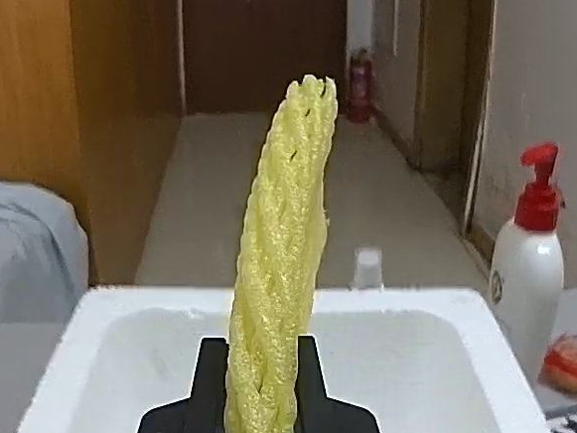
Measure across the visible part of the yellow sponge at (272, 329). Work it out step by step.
Physical size ≈ 1.3 cm
Endpoints: (229, 324), (303, 333)
Size in pixels = √((303 - 229)² + (333 - 324)²) = 75 px
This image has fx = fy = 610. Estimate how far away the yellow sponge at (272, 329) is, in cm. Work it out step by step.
Distance = focal length × physical size / size in pixels = 610 × 1.3 / 75 = 10.6 cm
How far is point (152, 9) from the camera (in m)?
2.506
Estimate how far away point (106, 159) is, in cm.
162.9
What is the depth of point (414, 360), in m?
0.254
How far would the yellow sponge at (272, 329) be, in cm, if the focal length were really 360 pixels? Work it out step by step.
Distance = focal length × physical size / size in pixels = 360 × 1.3 / 75 = 6.2 cm
